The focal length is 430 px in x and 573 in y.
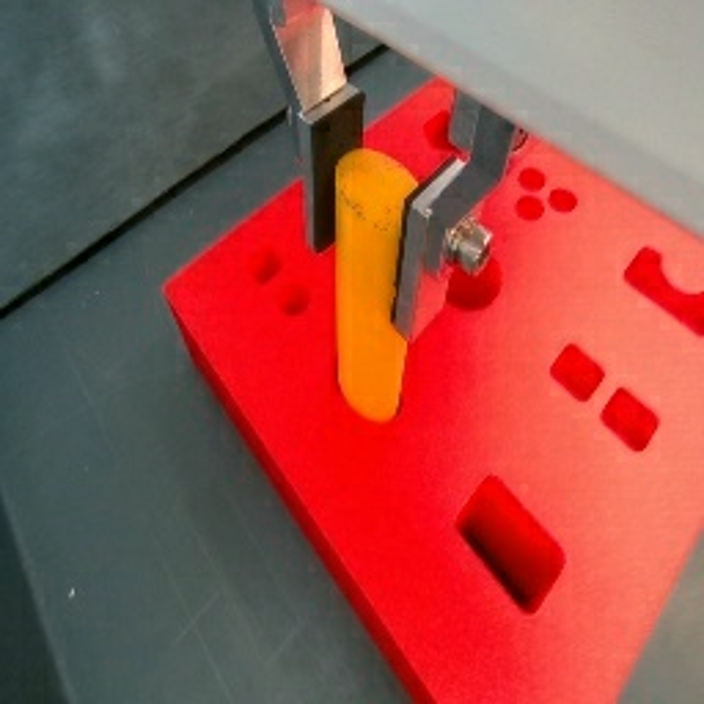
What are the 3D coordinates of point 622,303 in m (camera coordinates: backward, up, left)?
(-0.203, 0.018, -0.133)

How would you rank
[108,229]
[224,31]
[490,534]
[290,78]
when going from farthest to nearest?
1. [224,31]
2. [108,229]
3. [490,534]
4. [290,78]

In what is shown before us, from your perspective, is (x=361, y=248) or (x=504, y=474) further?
(x=504, y=474)

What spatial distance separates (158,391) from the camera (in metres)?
0.252

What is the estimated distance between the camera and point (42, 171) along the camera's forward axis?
0.942 feet

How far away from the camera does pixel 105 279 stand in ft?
0.969

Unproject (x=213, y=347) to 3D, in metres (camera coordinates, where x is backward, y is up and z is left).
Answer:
(-0.206, 0.003, 0.062)

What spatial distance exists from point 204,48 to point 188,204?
94 millimetres

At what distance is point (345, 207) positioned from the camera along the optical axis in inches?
5.26

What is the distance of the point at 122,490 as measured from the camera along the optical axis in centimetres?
22.5

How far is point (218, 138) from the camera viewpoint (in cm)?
34.1

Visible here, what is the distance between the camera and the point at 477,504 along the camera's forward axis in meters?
0.178

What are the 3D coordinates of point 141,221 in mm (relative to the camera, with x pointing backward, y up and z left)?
(-320, 75, 151)

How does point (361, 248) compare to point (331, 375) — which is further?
point (331, 375)

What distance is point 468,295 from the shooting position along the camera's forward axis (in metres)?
0.241

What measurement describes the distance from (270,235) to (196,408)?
8.5cm

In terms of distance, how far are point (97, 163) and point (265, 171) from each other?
118 millimetres

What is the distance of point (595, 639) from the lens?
14.1 cm

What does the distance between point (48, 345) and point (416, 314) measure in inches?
9.94

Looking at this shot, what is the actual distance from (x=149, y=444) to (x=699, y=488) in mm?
254

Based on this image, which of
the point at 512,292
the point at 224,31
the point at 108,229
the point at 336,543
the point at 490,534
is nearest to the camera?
the point at 336,543

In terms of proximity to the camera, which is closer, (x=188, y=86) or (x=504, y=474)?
(x=504, y=474)

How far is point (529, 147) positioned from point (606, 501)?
0.168 meters
